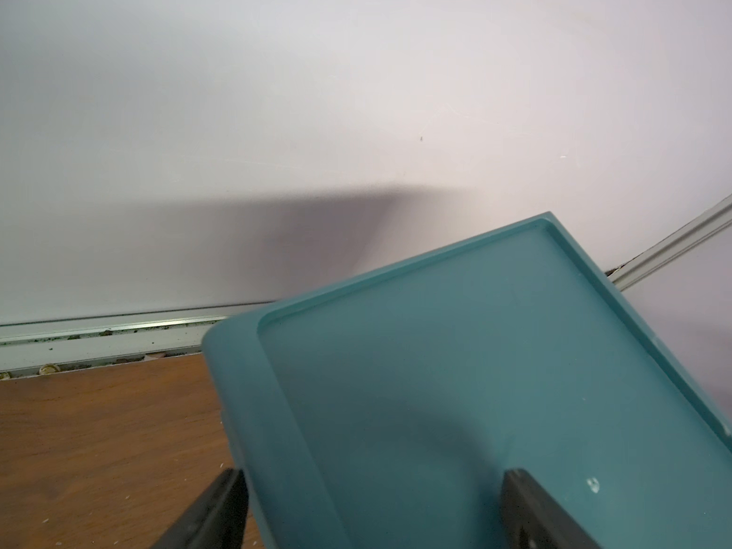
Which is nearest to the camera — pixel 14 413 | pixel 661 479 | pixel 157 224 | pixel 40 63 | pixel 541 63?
pixel 661 479

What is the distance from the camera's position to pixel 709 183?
0.365 m

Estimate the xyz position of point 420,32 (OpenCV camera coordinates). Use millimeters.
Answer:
(28, -116, 166)

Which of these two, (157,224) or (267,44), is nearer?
(267,44)

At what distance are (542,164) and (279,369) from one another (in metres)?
0.277

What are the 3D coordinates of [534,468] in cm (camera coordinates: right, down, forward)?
(5.7, 6.1, 10.2)

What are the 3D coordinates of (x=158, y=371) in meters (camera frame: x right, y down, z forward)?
(-0.185, 0.082, 0.289)

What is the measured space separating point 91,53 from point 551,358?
23.1cm

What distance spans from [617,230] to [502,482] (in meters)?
0.450

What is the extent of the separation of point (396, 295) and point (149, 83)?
0.496ft

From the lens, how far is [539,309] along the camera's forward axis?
0.466 feet

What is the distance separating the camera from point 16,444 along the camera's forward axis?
0.783ft

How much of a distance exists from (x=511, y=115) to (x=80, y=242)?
0.306 m

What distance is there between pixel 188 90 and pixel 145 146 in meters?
0.042

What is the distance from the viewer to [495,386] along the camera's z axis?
115 mm

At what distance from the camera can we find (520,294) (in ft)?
0.471

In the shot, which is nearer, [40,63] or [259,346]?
[259,346]

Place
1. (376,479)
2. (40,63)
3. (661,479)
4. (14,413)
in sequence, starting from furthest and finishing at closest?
1. (14,413)
2. (40,63)
3. (661,479)
4. (376,479)

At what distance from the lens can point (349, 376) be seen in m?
0.101

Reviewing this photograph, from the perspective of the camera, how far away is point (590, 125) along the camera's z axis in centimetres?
24.7

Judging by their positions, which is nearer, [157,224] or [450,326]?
[450,326]

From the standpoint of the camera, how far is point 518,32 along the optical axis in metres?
0.177

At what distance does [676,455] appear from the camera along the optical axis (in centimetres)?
12.2
